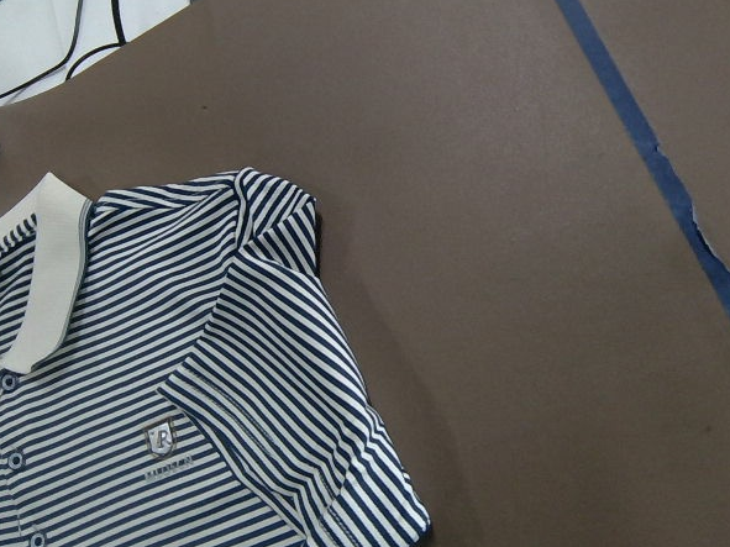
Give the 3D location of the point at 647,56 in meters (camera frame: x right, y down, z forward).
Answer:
(0.141, -0.108, 0.283)

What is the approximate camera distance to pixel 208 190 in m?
0.342

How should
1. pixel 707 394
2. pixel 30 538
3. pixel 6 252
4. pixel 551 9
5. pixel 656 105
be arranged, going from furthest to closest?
pixel 6 252
pixel 30 538
pixel 551 9
pixel 656 105
pixel 707 394

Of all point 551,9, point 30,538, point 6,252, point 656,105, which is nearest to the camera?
point 656,105

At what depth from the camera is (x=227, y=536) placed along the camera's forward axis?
0.303 metres

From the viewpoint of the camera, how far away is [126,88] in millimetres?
386

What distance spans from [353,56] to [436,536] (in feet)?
0.867

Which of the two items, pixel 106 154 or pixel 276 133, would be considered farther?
pixel 106 154

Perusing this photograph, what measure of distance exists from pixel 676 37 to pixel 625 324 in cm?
14.5

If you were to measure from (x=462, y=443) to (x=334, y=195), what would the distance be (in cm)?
15.0

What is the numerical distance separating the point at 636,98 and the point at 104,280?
1.046 ft

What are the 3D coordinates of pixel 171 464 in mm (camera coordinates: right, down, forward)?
(-109, 108, 322)

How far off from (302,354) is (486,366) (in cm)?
9.2

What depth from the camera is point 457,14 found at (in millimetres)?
320

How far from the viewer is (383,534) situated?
0.264m

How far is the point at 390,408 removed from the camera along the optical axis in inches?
11.51

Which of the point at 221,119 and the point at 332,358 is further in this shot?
the point at 221,119

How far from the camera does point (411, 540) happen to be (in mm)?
263

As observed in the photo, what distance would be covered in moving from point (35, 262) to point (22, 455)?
4.73 inches

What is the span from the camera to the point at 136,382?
1.111 ft

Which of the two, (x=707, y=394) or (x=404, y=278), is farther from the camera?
(x=404, y=278)

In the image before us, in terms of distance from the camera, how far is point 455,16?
0.320 m

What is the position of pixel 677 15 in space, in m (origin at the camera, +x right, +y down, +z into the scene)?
(0.155, -0.128, 0.283)
